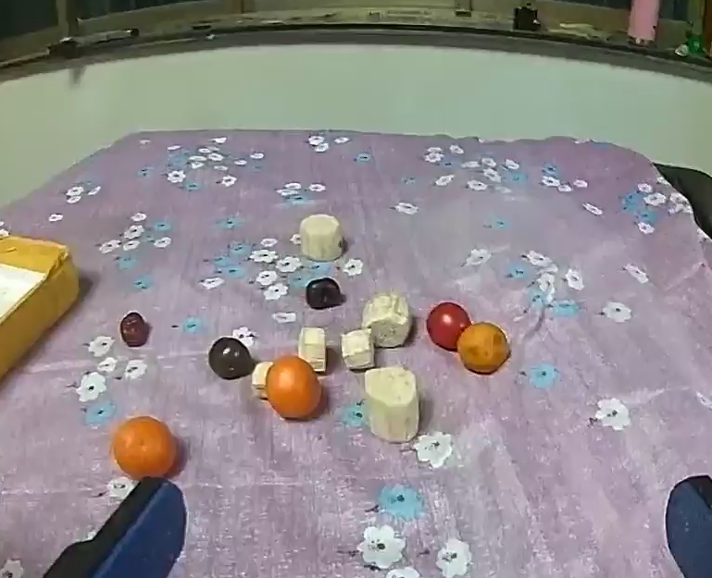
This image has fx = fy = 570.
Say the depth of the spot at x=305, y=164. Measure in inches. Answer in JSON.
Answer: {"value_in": 26.7}
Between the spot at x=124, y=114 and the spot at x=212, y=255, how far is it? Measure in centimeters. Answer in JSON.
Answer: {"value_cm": 124.8}
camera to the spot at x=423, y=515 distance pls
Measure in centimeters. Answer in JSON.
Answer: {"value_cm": 25.4}
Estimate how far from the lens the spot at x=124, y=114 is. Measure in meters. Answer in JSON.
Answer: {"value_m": 1.503}
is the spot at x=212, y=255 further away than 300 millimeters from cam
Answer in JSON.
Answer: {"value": true}
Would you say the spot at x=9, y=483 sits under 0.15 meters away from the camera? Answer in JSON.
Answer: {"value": false}
